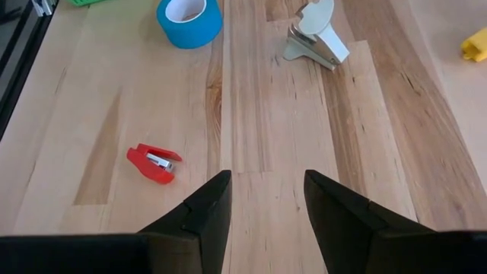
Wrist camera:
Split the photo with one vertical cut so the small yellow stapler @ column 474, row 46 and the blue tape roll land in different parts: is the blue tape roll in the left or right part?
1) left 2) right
1) left
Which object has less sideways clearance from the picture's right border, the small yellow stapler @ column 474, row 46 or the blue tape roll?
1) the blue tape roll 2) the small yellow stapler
2) the small yellow stapler
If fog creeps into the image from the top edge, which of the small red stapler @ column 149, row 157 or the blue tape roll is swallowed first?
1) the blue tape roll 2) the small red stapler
1) the blue tape roll
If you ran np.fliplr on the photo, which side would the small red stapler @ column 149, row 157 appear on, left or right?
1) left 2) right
2) right
